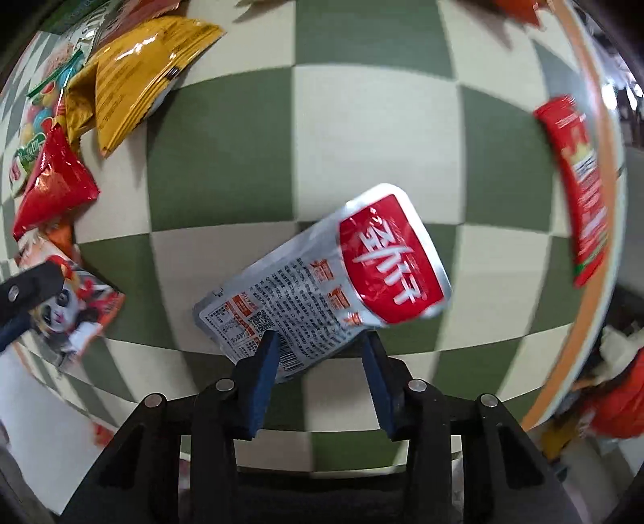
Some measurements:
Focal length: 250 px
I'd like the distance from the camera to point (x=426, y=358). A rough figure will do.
about 14 cm

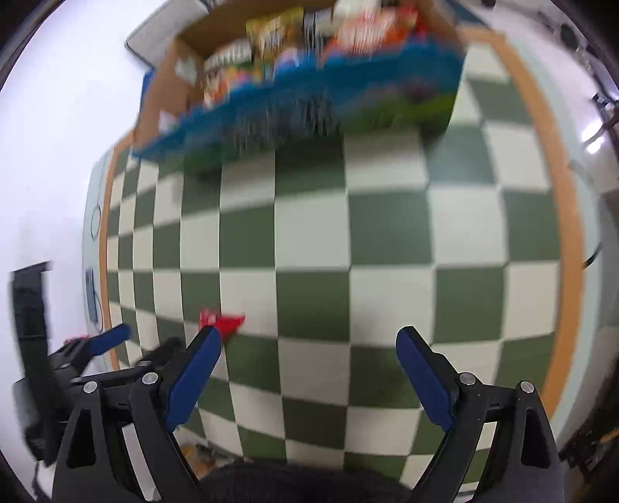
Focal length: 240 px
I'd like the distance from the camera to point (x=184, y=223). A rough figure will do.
about 32 cm

